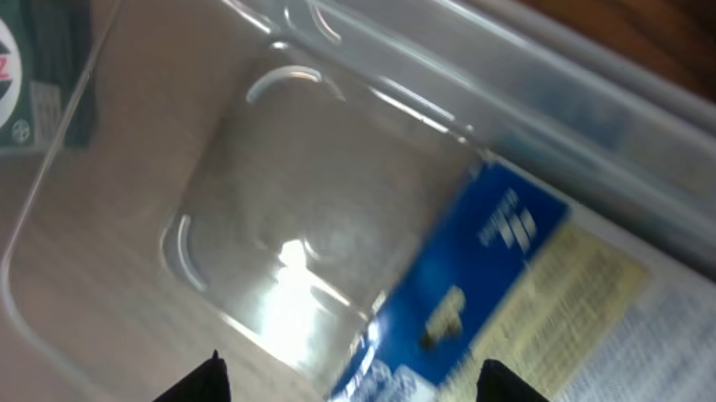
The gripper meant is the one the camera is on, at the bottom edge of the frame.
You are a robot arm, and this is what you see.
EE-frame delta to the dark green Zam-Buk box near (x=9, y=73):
Left 134mm, up 55mm, forward 111mm.
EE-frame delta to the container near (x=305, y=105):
Left 19mm, up 43mm, forward 105mm.
